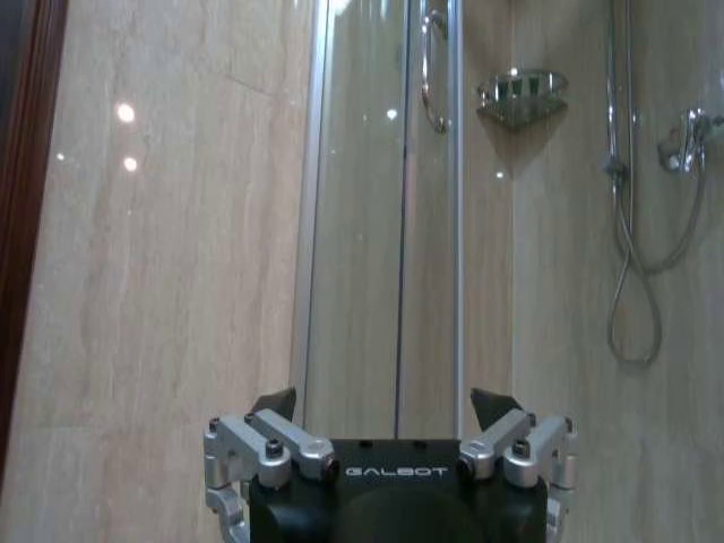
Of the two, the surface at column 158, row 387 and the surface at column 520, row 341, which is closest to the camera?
the surface at column 158, row 387
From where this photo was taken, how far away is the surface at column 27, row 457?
25.3 inches
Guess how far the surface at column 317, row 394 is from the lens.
32.6 inches
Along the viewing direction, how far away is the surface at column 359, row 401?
26.9 inches
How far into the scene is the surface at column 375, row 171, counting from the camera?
28.6 inches
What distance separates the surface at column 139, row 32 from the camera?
30.8 inches
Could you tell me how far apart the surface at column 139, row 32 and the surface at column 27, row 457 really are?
25.8 inches
